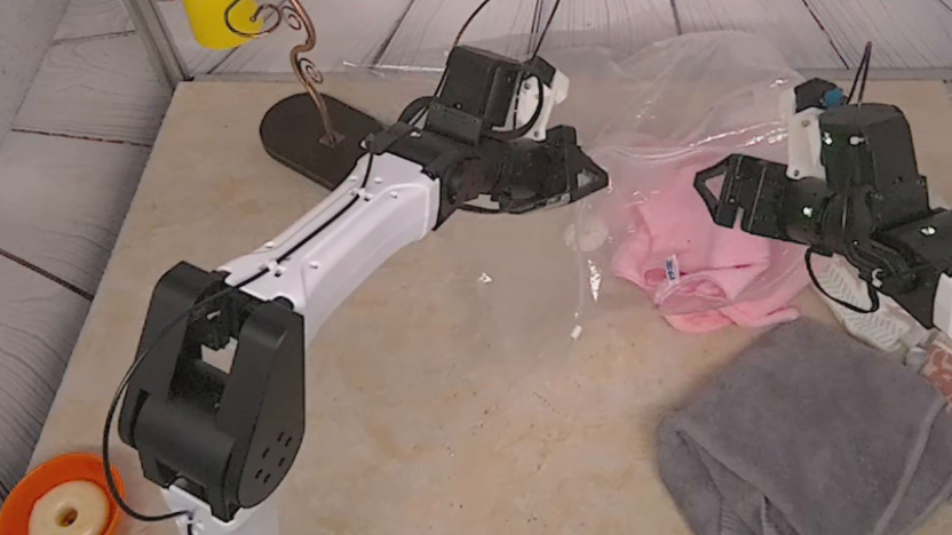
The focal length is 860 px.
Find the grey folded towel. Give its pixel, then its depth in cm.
(808, 458), 83.4 cm
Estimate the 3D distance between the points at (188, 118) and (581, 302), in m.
0.673
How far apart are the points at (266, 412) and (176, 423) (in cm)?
5.8
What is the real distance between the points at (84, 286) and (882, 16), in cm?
108.8
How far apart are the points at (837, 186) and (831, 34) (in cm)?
61.4
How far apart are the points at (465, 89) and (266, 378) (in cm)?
30.6
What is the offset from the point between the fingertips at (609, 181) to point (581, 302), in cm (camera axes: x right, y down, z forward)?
-3.0, 11.4, -4.9
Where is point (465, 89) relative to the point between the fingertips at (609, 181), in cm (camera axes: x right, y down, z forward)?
-13.2, -8.3, -16.0
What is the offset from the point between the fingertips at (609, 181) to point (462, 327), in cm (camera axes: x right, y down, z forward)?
-15.8, 17.1, 10.5
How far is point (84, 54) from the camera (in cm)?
103.9
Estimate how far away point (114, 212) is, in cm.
108.7
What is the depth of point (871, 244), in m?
0.634
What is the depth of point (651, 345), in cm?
96.4
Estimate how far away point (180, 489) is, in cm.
53.3
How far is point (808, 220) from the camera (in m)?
0.718
